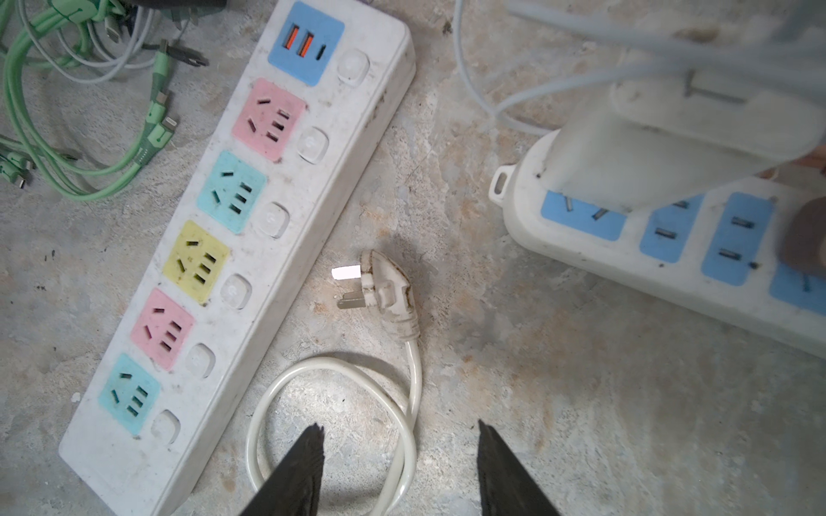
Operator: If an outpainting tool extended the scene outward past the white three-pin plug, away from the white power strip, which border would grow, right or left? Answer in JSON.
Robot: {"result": "right"}
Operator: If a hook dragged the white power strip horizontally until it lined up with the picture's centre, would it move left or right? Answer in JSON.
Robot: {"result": "right"}
